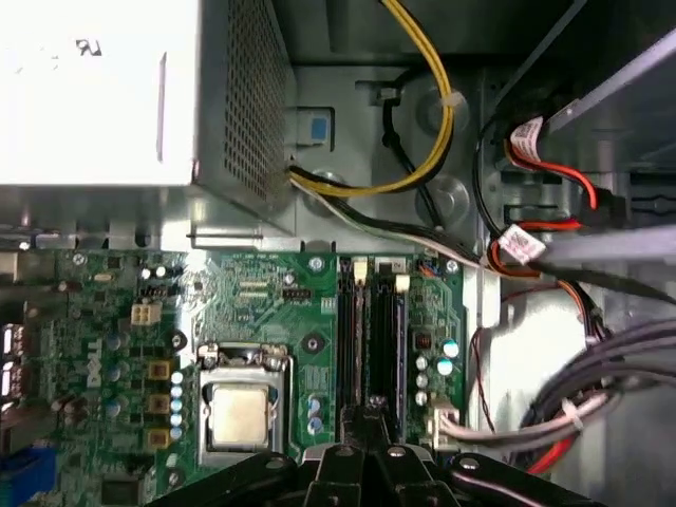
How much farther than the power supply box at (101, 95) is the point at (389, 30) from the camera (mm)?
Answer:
roughly 114mm
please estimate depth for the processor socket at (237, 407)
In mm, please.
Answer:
roughly 222mm
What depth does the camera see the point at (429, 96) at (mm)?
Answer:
roughly 238mm
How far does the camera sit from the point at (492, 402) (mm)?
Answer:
roughly 237mm
